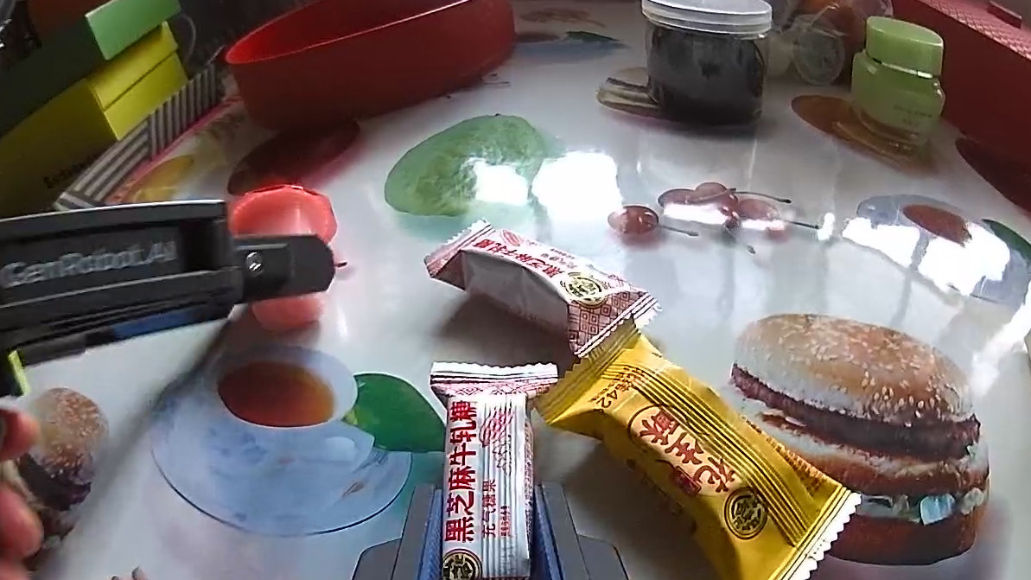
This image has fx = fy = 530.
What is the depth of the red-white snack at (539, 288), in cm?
16.5
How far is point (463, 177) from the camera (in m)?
0.23
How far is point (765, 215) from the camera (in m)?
0.18
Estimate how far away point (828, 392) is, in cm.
13.2
